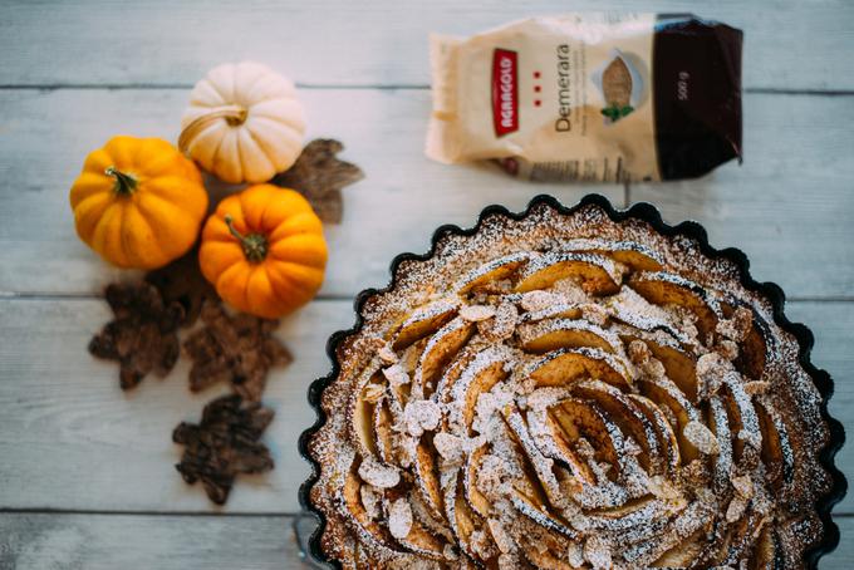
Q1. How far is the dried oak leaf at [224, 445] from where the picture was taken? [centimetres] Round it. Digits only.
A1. 70

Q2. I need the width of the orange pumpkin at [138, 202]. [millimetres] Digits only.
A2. 73

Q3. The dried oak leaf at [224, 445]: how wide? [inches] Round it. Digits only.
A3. 2

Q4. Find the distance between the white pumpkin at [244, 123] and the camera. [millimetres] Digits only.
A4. 680

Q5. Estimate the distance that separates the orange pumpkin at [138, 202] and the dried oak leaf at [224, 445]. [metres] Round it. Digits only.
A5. 0.15

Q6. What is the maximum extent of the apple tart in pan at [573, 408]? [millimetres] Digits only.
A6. 244

